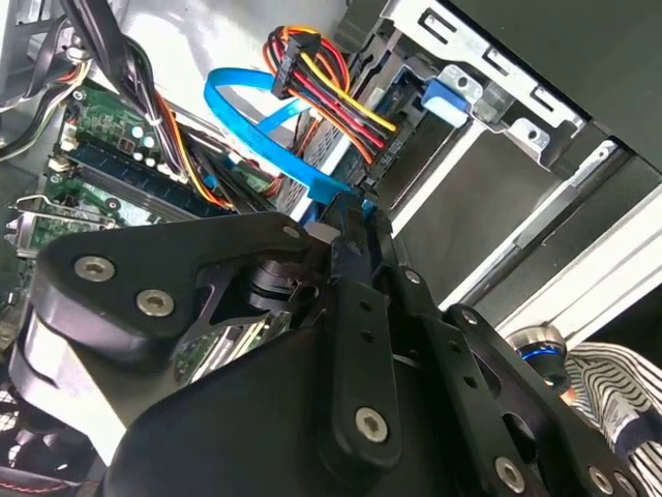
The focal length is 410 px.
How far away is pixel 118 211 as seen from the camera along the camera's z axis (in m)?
0.329

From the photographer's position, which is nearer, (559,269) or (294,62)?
(294,62)

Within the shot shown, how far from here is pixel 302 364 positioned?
0.258 ft

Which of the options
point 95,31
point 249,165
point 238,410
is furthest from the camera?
point 249,165

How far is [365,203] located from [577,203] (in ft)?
0.269

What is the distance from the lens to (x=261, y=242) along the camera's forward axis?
0.329ft

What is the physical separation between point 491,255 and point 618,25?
9.1 centimetres

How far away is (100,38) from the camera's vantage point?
167mm

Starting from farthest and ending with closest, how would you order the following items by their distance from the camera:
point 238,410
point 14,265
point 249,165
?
1. point 14,265
2. point 249,165
3. point 238,410

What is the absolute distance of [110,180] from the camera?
0.285m

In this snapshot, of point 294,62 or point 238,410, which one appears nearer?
point 238,410

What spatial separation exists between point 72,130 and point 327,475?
31.5 centimetres

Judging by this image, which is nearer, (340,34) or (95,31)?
(340,34)

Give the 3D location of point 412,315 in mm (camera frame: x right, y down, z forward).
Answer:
(21, 17, 104)

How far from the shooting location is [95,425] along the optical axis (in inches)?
2.67

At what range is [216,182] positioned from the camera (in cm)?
25.6

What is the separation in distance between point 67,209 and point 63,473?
0.193 meters

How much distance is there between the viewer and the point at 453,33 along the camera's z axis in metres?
0.125

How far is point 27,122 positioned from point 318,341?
31.8 cm

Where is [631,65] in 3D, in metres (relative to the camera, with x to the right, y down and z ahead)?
(0.095, -0.057, 0.127)

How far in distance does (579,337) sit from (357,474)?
0.480 m

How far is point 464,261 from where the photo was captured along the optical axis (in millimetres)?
208

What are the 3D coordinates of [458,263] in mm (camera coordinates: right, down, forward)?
(68, 9, 215)
